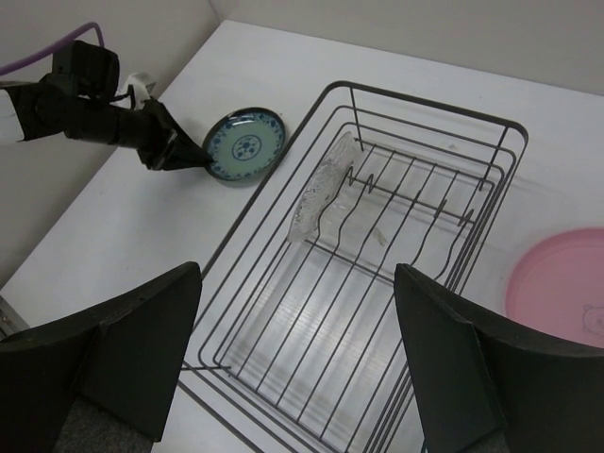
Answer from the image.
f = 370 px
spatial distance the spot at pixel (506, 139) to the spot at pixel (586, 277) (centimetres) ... 21
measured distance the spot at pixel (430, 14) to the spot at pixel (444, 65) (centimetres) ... 9
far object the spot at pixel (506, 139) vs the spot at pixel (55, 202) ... spot at pixel (55, 202)
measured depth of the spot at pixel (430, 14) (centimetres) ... 53
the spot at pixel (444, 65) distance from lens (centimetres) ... 59
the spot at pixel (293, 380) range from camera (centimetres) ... 44
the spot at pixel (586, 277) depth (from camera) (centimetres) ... 40
